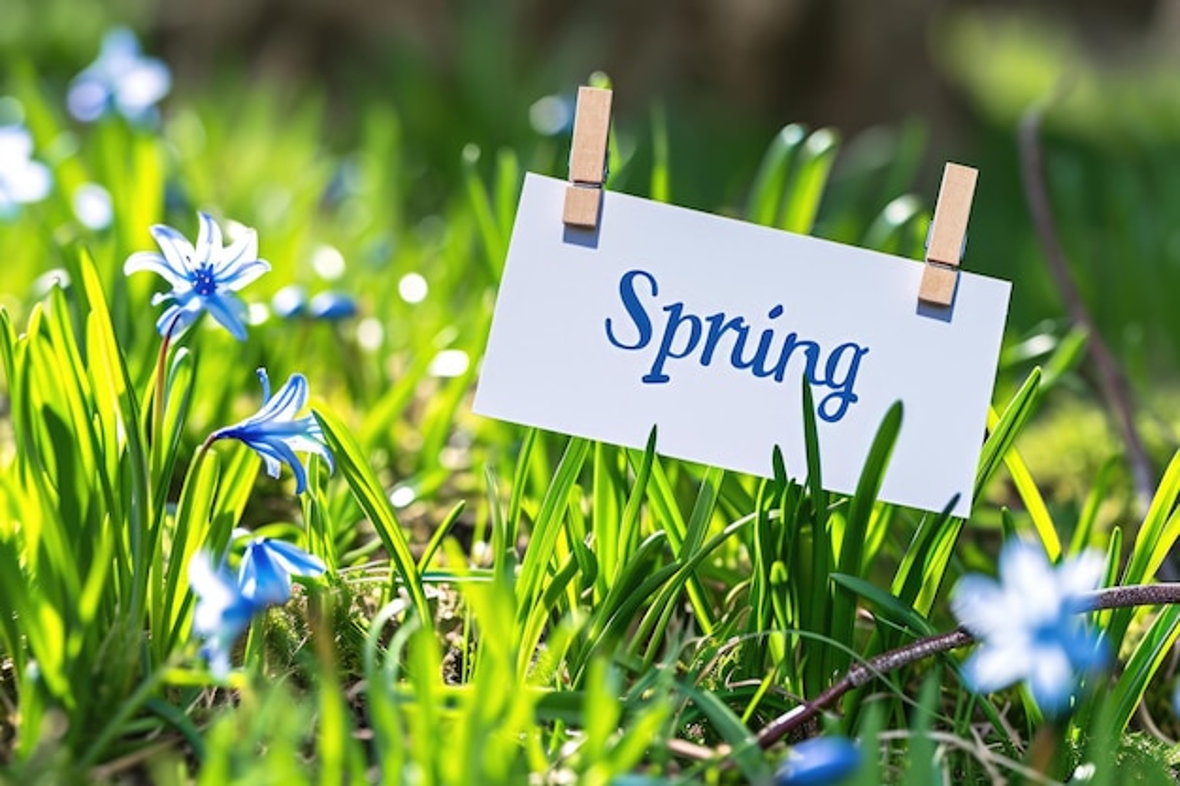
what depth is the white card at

407mm

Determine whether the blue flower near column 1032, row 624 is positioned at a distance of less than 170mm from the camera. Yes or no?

no

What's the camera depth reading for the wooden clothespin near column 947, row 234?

413mm

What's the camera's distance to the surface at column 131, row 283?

515mm

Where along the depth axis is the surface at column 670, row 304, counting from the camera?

407mm

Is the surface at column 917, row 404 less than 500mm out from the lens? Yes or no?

yes

